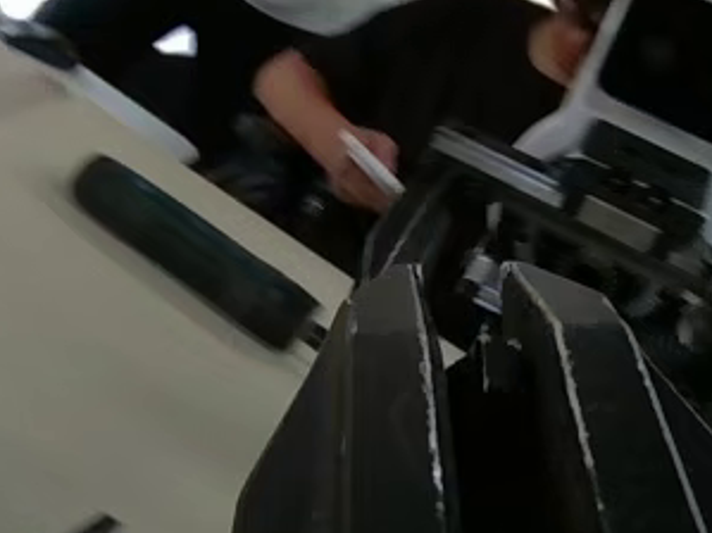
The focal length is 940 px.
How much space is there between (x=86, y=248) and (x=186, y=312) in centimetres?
6.5

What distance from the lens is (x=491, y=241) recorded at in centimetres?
22.8

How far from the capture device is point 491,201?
22.3 centimetres

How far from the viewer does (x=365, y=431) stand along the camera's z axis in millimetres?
64

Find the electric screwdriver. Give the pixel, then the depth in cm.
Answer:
(191,255), 56.0 cm

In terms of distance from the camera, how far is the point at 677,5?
20.2cm

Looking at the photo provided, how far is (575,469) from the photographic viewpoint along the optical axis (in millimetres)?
64

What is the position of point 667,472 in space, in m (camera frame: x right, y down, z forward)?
(0.021, 0.014, 0.064)

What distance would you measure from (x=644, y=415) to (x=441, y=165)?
15.8 centimetres

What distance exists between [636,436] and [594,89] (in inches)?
6.95

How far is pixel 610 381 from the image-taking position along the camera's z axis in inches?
2.82

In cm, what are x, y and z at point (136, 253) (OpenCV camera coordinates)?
(-12.8, -0.9, 55.8)

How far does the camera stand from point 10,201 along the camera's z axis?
0.52 metres

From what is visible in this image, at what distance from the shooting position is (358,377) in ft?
0.23
